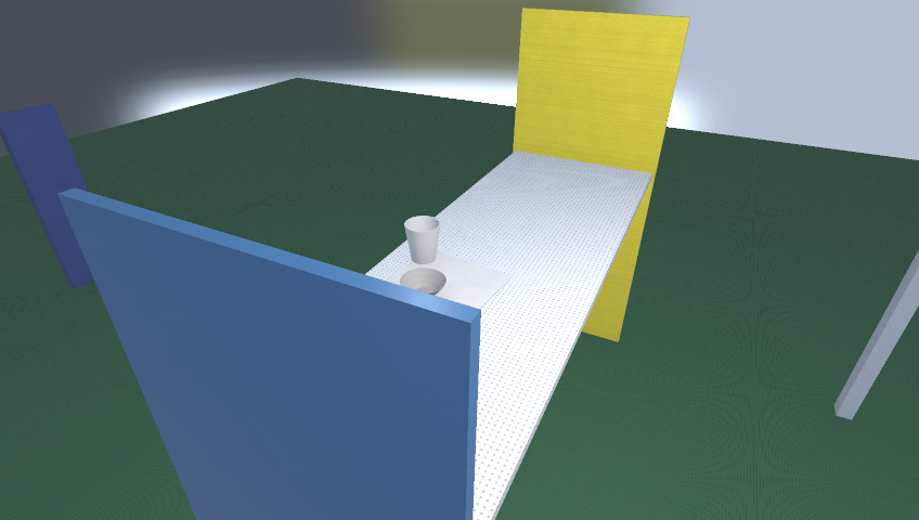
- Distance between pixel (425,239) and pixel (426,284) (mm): 114 millimetres
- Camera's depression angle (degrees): 31°
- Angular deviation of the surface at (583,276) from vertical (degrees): 90°
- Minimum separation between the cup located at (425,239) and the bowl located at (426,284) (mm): 73 millimetres
